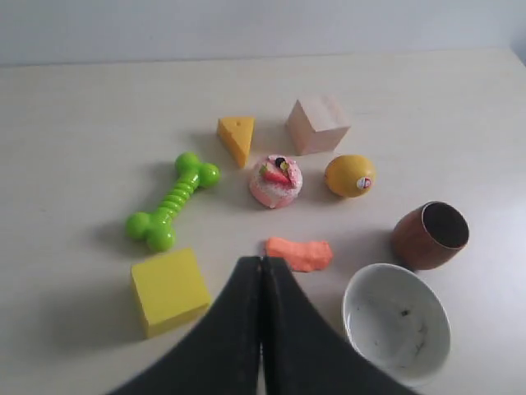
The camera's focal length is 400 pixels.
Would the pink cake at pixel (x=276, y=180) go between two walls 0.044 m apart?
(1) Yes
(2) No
(2)
